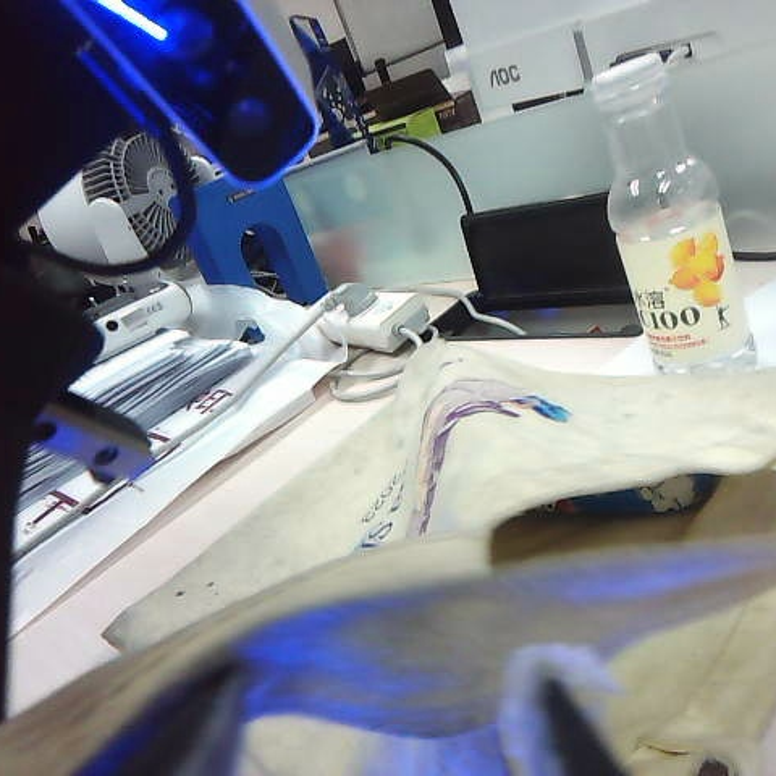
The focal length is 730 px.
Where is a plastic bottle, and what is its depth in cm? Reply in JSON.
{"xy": [665, 209], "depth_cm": 43.2}
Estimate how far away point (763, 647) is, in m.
0.29
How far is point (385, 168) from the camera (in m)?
0.85
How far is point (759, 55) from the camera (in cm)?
57.0
